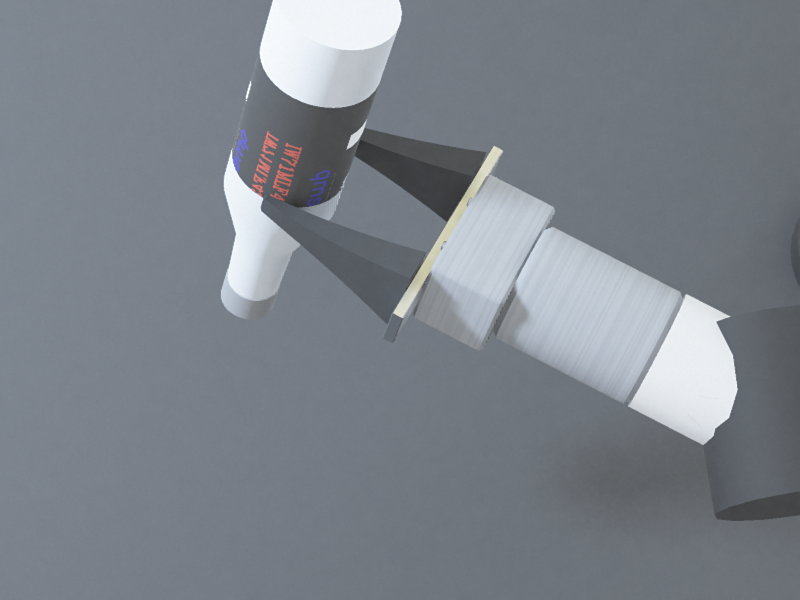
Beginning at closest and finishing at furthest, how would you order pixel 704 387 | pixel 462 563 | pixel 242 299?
1. pixel 704 387
2. pixel 242 299
3. pixel 462 563

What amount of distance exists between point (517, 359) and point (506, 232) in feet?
1.14

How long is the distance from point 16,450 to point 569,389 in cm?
36.2

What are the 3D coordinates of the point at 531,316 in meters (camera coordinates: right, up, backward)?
(0.065, -0.008, -1.061)

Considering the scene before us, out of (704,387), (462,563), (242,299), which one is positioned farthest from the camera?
(462,563)

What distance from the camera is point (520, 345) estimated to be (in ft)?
3.53

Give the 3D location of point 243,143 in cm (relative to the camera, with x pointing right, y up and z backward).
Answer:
(-7.8, 7.8, -107.1)

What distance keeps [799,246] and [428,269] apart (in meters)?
0.42

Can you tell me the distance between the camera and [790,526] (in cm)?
138.9

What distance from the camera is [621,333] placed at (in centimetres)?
105.4

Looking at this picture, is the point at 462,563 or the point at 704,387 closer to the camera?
the point at 704,387

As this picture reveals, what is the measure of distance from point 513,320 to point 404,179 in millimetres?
105

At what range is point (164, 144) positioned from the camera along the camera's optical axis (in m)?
1.46

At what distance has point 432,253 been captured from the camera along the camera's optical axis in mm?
1072

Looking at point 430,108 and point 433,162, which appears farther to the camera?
point 430,108

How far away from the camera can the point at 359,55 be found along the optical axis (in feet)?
3.28

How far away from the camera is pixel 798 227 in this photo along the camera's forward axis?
1.41 metres

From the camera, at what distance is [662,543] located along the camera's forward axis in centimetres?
138.6

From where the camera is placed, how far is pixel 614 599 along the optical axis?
4.516ft

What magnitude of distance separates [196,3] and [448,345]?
0.972 feet

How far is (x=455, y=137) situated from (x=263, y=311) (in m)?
0.32

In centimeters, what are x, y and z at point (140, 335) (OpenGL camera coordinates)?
(-17.1, -2.3, -142.2)

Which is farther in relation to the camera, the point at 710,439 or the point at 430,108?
the point at 430,108
